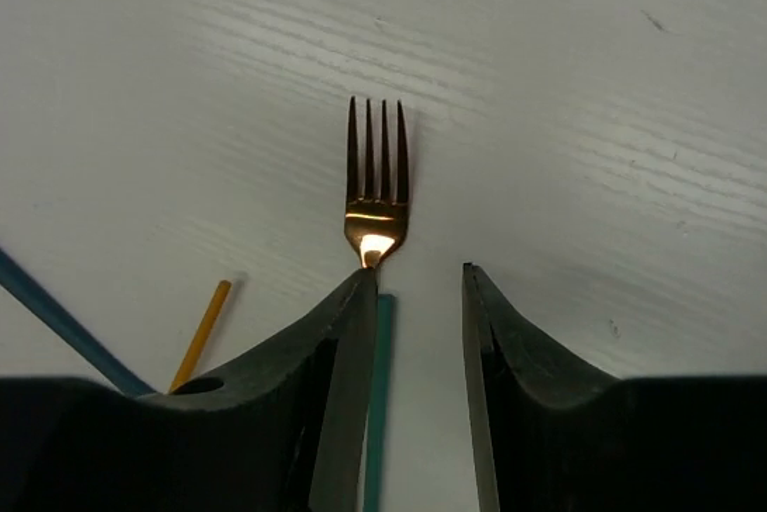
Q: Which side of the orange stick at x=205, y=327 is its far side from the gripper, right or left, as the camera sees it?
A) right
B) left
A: B
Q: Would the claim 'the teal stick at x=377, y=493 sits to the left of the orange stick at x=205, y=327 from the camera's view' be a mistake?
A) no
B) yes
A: B
